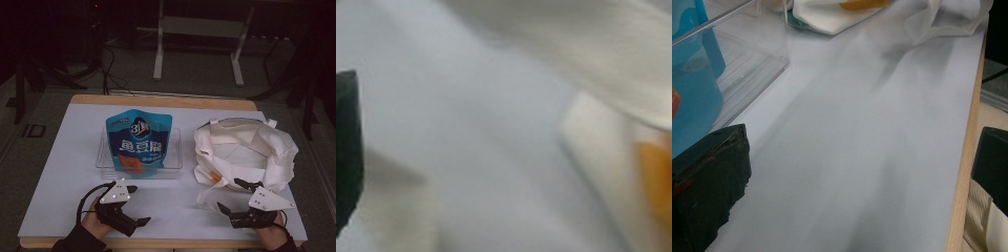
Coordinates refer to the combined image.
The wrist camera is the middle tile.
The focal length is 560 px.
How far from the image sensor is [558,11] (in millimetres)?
115

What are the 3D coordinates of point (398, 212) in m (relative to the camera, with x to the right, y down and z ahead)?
(-0.029, 0.023, 0.156)

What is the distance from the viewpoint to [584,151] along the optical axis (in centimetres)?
22.1

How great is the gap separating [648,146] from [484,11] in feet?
0.297

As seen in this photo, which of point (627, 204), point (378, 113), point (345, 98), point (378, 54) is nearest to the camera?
point (345, 98)

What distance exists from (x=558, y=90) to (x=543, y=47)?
0.136m

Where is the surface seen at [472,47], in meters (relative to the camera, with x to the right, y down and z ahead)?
(-0.015, -0.039, 0.270)

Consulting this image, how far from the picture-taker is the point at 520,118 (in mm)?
242

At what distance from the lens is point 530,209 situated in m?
0.211

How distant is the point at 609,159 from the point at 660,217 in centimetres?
4.8

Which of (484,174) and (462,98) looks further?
(462,98)

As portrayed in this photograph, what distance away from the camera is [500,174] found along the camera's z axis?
220mm

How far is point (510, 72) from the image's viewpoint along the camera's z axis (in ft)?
0.854

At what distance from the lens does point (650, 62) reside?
11.4 centimetres

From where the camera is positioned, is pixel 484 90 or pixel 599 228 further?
pixel 484 90

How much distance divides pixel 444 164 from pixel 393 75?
0.054m

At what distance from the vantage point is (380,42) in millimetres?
262
